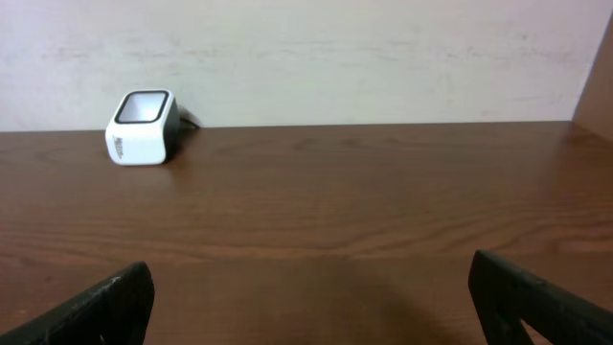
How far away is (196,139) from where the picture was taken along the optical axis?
1.854 feet

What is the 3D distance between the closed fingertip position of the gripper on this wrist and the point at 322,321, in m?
0.188

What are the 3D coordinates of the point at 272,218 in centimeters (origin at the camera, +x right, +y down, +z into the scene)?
(-3.8, 5.6, 37.5)

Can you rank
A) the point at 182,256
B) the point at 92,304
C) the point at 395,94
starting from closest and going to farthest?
the point at 92,304 → the point at 182,256 → the point at 395,94

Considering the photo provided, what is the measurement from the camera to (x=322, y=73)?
559 mm

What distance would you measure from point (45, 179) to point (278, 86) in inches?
15.42

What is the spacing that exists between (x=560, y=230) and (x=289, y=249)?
310 mm

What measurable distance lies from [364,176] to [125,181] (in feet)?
1.129

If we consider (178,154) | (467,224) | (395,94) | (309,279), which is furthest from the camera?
(395,94)

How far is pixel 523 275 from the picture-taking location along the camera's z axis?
76mm

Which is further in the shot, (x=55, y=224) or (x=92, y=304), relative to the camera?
(x=55, y=224)

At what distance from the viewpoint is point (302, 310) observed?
0.267 m

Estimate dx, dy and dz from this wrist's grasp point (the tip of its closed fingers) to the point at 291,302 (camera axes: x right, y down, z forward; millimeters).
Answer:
(-10, 81, 179)

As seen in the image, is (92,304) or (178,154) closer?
(92,304)

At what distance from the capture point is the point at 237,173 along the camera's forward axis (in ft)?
1.513

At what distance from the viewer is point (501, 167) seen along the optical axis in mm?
471

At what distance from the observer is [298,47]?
21.12 inches

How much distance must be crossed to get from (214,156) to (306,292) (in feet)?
0.994

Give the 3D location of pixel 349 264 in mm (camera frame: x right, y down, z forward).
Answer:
(45, 94, 310)

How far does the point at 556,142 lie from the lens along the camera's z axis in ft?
1.782

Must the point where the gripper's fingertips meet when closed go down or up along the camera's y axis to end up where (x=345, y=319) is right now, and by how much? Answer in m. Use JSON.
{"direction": "down", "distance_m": 0.090}

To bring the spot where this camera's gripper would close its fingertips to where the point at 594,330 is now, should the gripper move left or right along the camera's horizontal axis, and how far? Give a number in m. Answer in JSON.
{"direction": "right", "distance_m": 0.053}

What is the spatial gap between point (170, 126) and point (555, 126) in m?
0.718

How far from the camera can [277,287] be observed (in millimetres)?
288

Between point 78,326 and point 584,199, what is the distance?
0.534m

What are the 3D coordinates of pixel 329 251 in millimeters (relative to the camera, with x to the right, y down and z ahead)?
(28, 84, 326)

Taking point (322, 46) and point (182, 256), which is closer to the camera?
point (182, 256)
